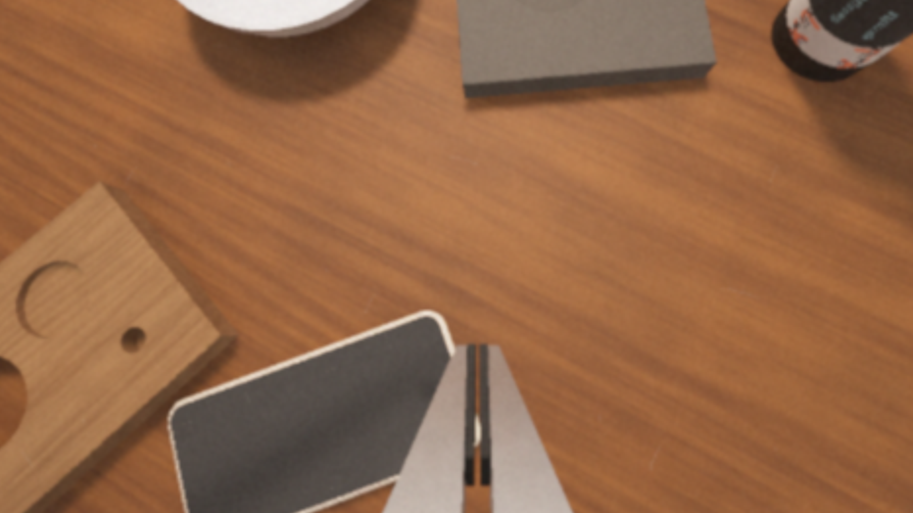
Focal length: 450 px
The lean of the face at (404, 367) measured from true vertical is 90°.
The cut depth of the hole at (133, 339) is 1 centimeter.
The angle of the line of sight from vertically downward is 10°.
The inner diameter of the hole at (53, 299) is 4 centimeters.
